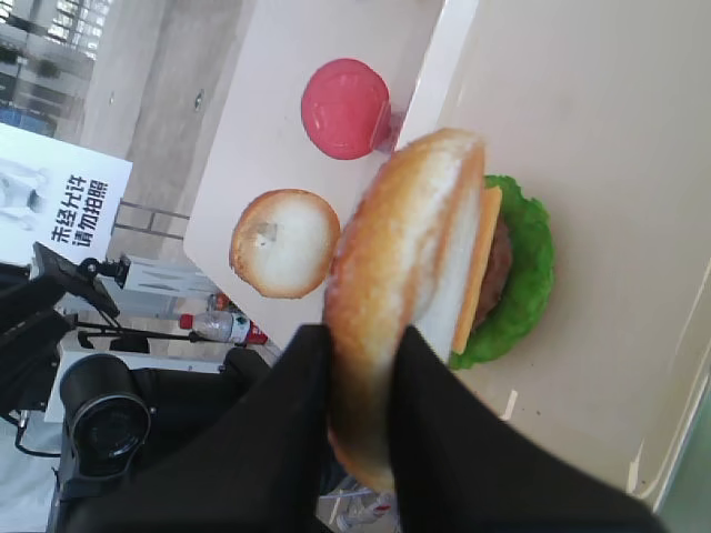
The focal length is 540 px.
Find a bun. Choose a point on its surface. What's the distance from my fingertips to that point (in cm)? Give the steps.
Where the fingertips would meet: pixel (356, 360), depth ≈ 12.2 cm
Bun: pixel (403, 255), depth ≈ 10.9 cm
Forward = object depth - fingertip depth = 10.9 - 12.2 = -1.3 cm
Right of the fingertips ≈ 1.0 cm
Down from the fingertips ≈ -2.4 cm
Distance = √(forward² + right² + down²) = √((-1.3)² + 1.0² + (-2.4)²) = 2.9 cm
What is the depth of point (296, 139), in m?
0.60
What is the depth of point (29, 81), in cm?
475.9
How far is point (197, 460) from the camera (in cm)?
6.8
